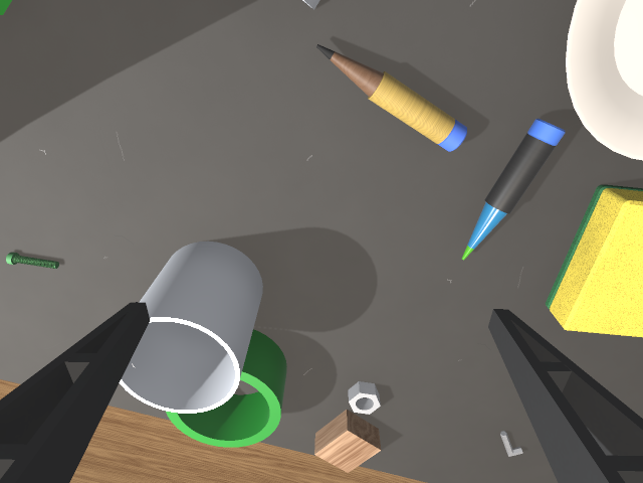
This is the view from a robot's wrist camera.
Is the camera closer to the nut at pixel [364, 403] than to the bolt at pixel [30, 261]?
No.
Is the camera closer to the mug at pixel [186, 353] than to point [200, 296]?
No.
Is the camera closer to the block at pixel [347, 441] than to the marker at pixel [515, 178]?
No.
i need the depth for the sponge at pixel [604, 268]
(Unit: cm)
Approximately 26.9 centimeters.
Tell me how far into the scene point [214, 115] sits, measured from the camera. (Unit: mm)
Approximately 260 millimeters.
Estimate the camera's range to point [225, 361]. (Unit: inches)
Approximately 11.5 inches.
